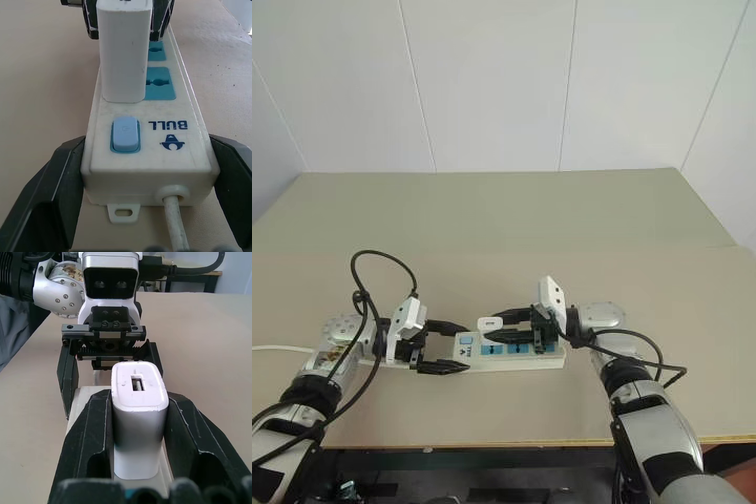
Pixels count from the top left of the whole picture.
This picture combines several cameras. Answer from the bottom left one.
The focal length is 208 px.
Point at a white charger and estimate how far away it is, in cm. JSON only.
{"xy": [139, 415], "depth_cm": 7.8}
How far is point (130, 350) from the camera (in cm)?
19.4
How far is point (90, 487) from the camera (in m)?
0.049
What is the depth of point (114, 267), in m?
0.151
